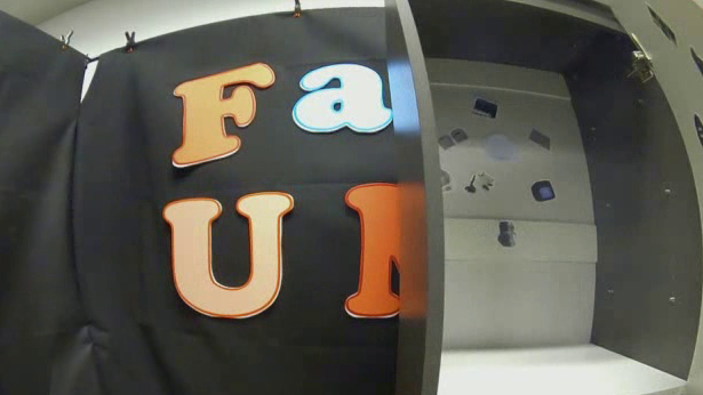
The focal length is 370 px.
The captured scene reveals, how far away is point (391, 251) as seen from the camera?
73.3 centimetres

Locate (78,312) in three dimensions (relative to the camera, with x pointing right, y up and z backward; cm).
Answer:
(-69.0, -29.1, -69.0)

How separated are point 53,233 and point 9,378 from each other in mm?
424

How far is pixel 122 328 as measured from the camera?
0.749 meters

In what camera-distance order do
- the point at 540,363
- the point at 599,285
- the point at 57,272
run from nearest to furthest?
1. the point at 540,363
2. the point at 599,285
3. the point at 57,272

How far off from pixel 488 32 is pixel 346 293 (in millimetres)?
655

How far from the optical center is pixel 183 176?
834 mm

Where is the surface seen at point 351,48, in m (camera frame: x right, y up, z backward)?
(0.014, 0.471, -0.931)

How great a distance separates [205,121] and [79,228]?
46.0cm

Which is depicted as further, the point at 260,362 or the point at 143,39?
the point at 143,39

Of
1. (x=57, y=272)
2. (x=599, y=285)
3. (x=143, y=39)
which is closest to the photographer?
(x=599, y=285)

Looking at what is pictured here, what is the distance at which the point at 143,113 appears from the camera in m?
0.905

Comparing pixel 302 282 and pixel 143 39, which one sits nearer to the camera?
pixel 302 282

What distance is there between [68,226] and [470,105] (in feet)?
3.268

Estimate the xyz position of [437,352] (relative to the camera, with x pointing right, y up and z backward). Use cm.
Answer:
(8.3, -15.5, -29.9)

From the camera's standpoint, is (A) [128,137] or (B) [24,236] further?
(A) [128,137]

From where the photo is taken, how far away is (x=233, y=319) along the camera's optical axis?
74.5 cm

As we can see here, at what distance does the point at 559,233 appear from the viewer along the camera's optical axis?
59.8cm

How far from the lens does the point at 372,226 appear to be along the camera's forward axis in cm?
74.7

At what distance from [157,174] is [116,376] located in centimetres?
62.0

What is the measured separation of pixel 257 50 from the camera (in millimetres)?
947

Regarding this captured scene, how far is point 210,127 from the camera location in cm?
86.6

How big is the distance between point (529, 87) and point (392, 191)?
16.11 inches
